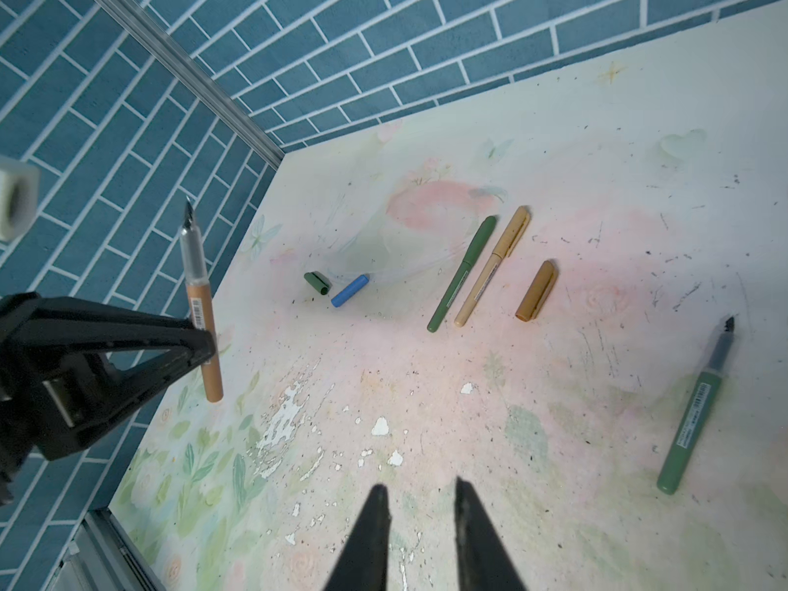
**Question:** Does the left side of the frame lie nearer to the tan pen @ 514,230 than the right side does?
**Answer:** no

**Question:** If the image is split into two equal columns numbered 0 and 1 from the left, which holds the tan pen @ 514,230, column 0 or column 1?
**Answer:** column 1

